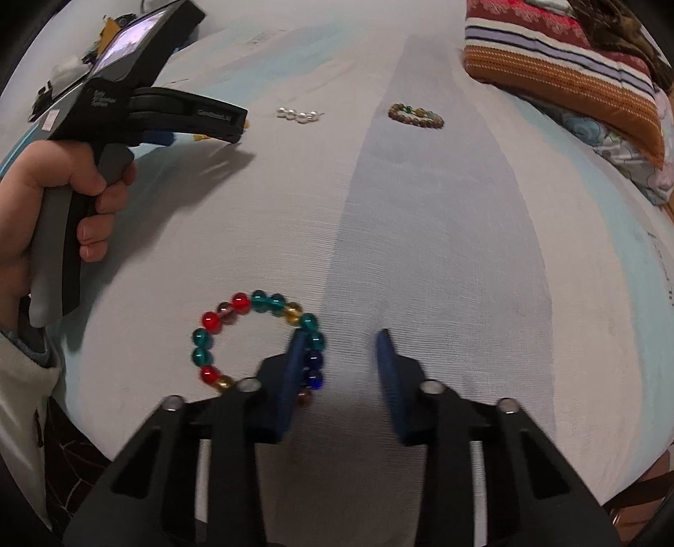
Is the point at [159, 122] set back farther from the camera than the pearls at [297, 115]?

No.

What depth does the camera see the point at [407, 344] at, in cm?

11.8 centimeters.

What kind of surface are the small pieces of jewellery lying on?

A pale striped cloth

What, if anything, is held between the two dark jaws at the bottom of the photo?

Nothing; the jaws are open

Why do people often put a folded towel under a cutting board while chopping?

It helps stop the board from sliding around.

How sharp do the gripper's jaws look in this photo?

The jaws look somewhat soft and blurry.

